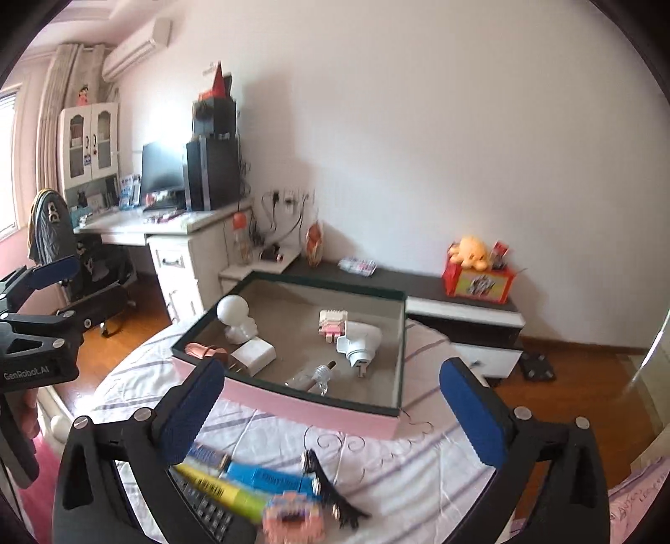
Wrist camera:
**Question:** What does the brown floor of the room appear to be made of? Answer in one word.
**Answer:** Wood

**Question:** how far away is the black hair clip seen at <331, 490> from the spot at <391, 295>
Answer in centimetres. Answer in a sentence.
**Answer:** The estimated distance from the black hair clip seen at <331, 490> to the spot at <391, 295> is 31.5cm.

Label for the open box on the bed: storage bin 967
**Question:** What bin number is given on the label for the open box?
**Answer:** Bin 967

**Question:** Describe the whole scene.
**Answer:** A bedroom is seen over a bed, where an open box with a pink side holds a white bulb, plugs and other small items, with markers and a dark keypad or remote lying nearby. Behind it are a white desk with a monitor and black speakers, an office chair, and a low cabinet with an orange toy on a red box. Black gripper parts with blue pads show at the edges of the view.

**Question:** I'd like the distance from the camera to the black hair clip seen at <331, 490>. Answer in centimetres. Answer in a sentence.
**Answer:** From the viewpoint of this photo, the black hair clip seen at <331, 490> is 17.9cm away.

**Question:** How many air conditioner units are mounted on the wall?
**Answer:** There is one air conditioner unit on the wall.

